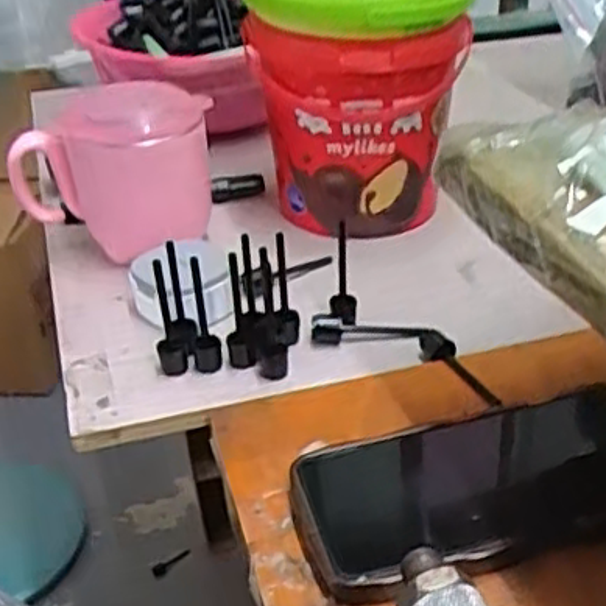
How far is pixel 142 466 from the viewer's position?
1530mm

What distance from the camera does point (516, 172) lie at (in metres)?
0.325

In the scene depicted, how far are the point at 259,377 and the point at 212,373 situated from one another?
2.4cm

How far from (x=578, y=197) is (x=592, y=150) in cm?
2.3

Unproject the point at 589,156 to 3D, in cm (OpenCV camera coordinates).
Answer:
(9.9, -5.0, 30.4)

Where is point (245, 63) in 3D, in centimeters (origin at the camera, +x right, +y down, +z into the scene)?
(-3.8, -16.3, 63.2)

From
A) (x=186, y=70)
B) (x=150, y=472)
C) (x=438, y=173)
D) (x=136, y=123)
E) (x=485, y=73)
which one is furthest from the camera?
(x=150, y=472)

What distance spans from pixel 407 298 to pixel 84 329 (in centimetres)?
18.4

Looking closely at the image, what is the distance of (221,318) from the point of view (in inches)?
19.81

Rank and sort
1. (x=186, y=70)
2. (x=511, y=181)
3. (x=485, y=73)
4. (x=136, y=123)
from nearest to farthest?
(x=511, y=181)
(x=136, y=123)
(x=186, y=70)
(x=485, y=73)

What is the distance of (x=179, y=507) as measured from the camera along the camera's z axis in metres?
1.338

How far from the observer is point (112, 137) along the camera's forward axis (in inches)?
19.69

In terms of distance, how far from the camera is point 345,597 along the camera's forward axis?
1.071 feet

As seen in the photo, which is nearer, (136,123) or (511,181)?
(511,181)

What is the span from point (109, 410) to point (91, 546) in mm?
918

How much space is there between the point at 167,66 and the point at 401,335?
0.285 meters

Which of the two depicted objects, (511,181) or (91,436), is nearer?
(511,181)

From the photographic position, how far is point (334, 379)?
455 millimetres

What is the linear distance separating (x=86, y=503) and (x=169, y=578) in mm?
404

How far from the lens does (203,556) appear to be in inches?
48.41

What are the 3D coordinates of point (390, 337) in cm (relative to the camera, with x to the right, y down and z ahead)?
(4.7, 1.9, 47.8)

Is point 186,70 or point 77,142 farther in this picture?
point 186,70

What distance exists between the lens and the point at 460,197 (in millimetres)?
345
